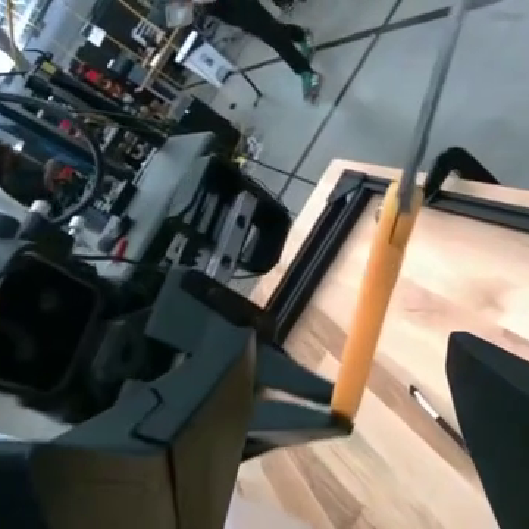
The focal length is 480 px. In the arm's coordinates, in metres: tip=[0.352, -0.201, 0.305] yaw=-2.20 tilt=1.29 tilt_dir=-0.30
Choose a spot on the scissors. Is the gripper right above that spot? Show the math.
Scissors: pixel (368, 300)
Where the gripper would land: right of the image
Offset right in the image ≈ -0.001 m
Offset up in the image ≈ 0.019 m
Image right, in the arm's axes = (cos(yaw), sin(yaw)) = (cos(-2.20), sin(-2.20)) = (-0.589, -0.808)
Image up, in the arm's axes = (-sin(yaw), cos(yaw)) = (0.808, -0.589)
Move = offset right * image right + offset up * image up = -0.001 * (-0.589, -0.808) + 0.019 * (0.808, -0.589) = (0.016, -0.010) m
Goal = tip + move = (0.352, -0.201) + (0.016, -0.010) = (0.368, -0.211) m
Distance to move = sqrt(0.016^2 + (-0.010)^2) = 0.019 m
Lined up (within 0.02 m)? 0.019 < 0.02, so yes
